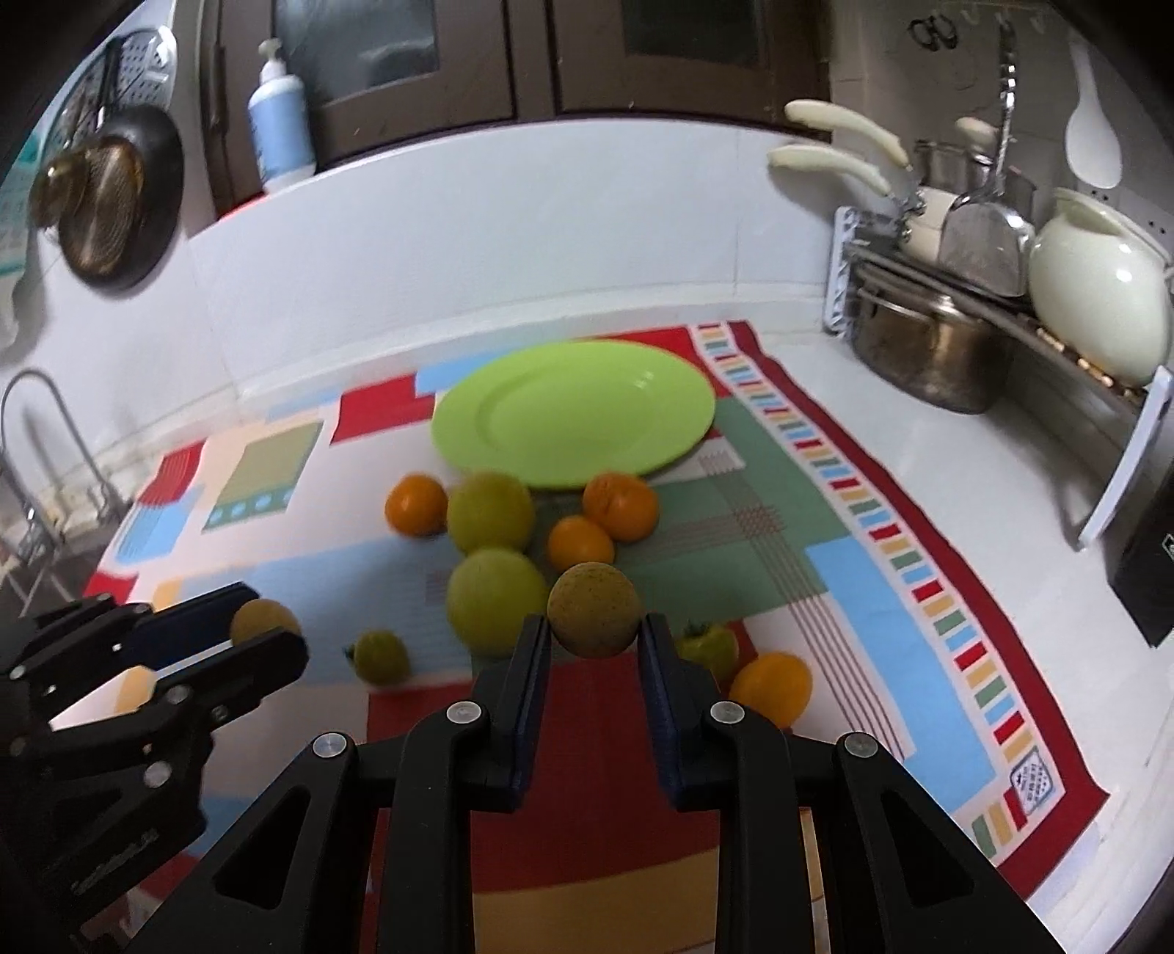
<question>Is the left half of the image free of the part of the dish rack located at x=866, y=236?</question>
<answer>yes</answer>
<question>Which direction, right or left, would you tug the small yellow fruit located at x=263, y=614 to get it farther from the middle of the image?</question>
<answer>left</answer>
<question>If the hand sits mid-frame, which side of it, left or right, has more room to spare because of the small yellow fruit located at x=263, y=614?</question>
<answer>right</answer>
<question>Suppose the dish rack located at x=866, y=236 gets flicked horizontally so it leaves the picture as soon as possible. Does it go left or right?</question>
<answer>right</answer>
